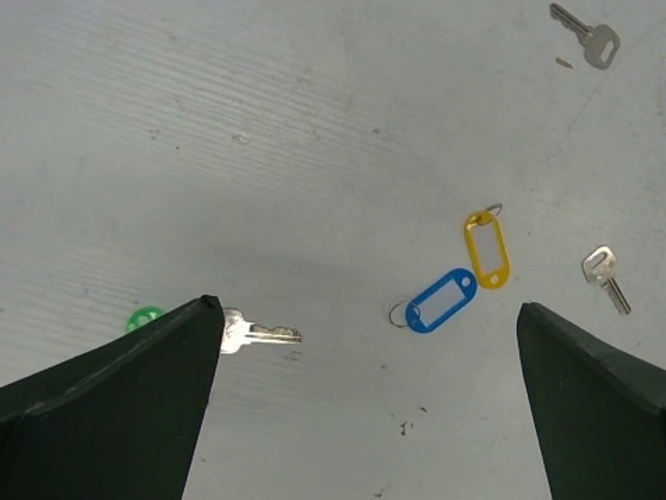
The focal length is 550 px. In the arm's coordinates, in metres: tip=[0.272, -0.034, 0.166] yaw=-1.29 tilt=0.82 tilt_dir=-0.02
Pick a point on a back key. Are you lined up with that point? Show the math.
Back key: pixel (587, 38)
Going straight down, the gripper lands at: (290, 250)
Error right in the picture ≈ 0.177 m
Error up in the picture ≈ 0.125 m
Picture right, in the arm's axes = (cos(yaw), sin(yaw)) = (cos(-1.29), sin(-1.29)) = (0.277, -0.961)
Picture up, in the arm's axes = (-sin(yaw), cos(yaw)) = (0.961, 0.277)
Move = error right × picture right + error up × picture up = 0.177 × (0.277, -0.961) + 0.125 × (0.961, 0.277) = (0.169, -0.135) m
New position = tip + move = (0.272, -0.034) + (0.169, -0.135) = (0.441, -0.169) m
Length of the move = √(0.169² + (-0.135)²) = 0.216 m
Lined up (within 0.02 m)? 0.216 ≥ 0.02, so no
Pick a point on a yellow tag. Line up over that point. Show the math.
Yellow tag: pixel (487, 249)
Going straight down, the gripper lands at: (290, 250)
Error right in the picture ≈ 0.116 m
Error up in the picture ≈ -0.002 m
Picture right, in the arm's axes = (cos(yaw), sin(yaw)) = (cos(-1.29), sin(-1.29)) = (0.277, -0.961)
Picture up, in the arm's axes = (-sin(yaw), cos(yaw)) = (0.961, 0.277)
Move = error right × picture right + error up × picture up = 0.116 × (0.277, -0.961) + (-0.002) × (0.961, 0.277) = (0.030, -0.112) m
New position = tip + move = (0.272, -0.034) + (0.030, -0.112) = (0.302, -0.146) m
Length of the move = √(0.030² + (-0.112)²) = 0.116 m
Lined up to begin with (within 0.02 m)? 0.116 ≥ 0.02, so no
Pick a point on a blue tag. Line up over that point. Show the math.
Blue tag: pixel (441, 300)
Going straight down, the gripper lands at: (290, 250)
Error right in the picture ≈ 0.087 m
Error up in the picture ≈ -0.032 m
Picture right, in the arm's axes = (cos(yaw), sin(yaw)) = (cos(-1.29), sin(-1.29)) = (0.277, -0.961)
Picture up, in the arm's axes = (-sin(yaw), cos(yaw)) = (0.961, 0.277)
Move = error right × picture right + error up × picture up = 0.087 × (0.277, -0.961) + (-0.032) × (0.961, 0.277) = (-0.007, -0.092) m
New position = tip + move = (0.272, -0.034) + (-0.007, -0.092) = (0.265, -0.126) m
Length of the move = √((-0.007)² + (-0.092)²) = 0.092 m
Lined up to begin with (within 0.02 m)? 0.092 ≥ 0.02, so no
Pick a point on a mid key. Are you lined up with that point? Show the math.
Mid key: pixel (608, 278)
Going straight down, the gripper lands at: (290, 250)
Error right in the picture ≈ 0.204 m
Error up in the picture ≈ -0.024 m
Picture right, in the arm's axes = (cos(yaw), sin(yaw)) = (cos(-1.29), sin(-1.29)) = (0.277, -0.961)
Picture up, in the arm's axes = (-sin(yaw), cos(yaw)) = (0.961, 0.277)
Move = error right × picture right + error up × picture up = 0.204 × (0.277, -0.961) + (-0.024) × (0.961, 0.277) = (0.033, -0.203) m
New position = tip + move = (0.272, -0.034) + (0.033, -0.203) = (0.305, -0.237) m
Length of the move = √(0.033² + (-0.203)²) = 0.206 m
Lined up (within 0.02 m)? 0.206 ≥ 0.02, so no
